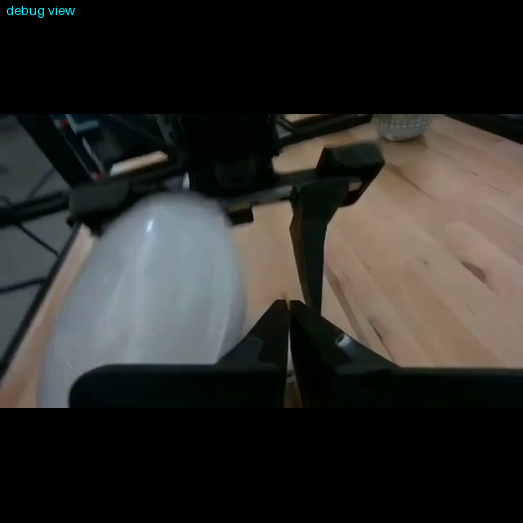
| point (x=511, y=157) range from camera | 37.0cm |
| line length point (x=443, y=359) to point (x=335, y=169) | 17.3cm |
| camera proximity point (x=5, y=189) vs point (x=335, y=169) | Point (x=335, y=169) |
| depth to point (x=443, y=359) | 20.6cm |
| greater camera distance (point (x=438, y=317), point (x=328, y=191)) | Point (x=438, y=317) |
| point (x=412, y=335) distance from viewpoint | 22.4cm |
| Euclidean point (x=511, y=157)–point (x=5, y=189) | 385.7cm |
